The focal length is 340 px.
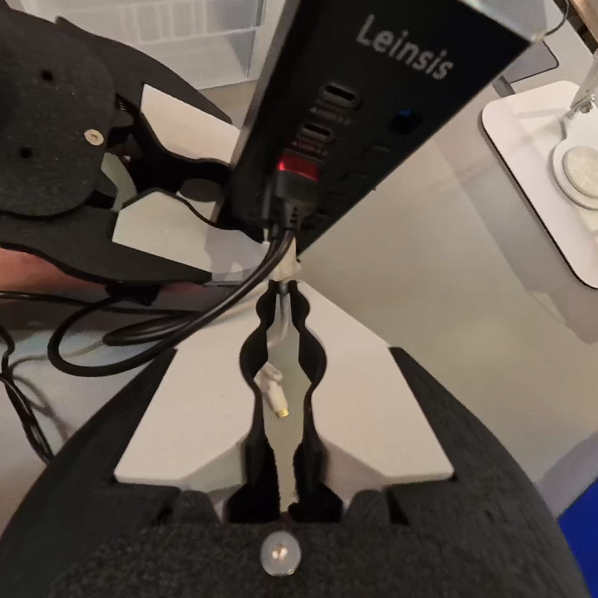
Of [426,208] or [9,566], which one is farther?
[426,208]

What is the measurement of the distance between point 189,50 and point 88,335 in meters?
0.23

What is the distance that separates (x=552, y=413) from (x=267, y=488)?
0.830 ft

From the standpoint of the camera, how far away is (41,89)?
11.8cm

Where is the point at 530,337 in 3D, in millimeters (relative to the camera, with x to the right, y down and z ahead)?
(209, 37, 315)

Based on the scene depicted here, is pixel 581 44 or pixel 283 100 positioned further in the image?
pixel 581 44

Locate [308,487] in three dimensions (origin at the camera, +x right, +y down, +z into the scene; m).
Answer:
(0.007, 0.133, 0.232)

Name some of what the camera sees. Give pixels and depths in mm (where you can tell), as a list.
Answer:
- hub (377, 87): 86 mm
- red-collared black plug (298, 171): 113 mm
- grey table (430, 329): 293 mm
- white plug (289, 265)
- loose white connector (274, 393): 237 mm

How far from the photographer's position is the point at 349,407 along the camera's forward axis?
7.6 cm

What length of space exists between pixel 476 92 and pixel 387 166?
0.03 m

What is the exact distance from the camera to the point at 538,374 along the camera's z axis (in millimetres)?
306

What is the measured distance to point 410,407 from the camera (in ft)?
0.25

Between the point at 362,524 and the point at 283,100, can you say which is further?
the point at 283,100

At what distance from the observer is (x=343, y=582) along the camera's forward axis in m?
0.04

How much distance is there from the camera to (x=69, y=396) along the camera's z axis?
21.4cm

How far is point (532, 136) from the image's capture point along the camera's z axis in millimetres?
387

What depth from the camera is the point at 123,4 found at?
0.22m

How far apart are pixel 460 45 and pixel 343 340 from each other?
72mm
